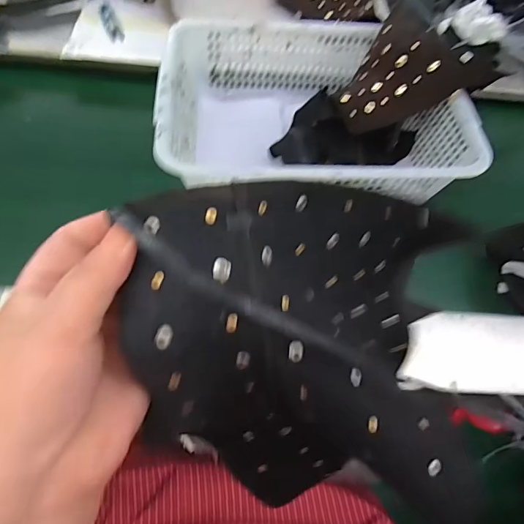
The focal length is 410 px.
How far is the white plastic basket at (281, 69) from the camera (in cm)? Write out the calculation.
Endpoints: (152, 124), (492, 147)
Actual span ≈ 48.1 cm
Span in the image = √((492 - 152)² + (147 - 124)²) = 341 px
Depth = focal length × actual span / span in the image = 410 × 48.1 / 341 = 57.8 cm
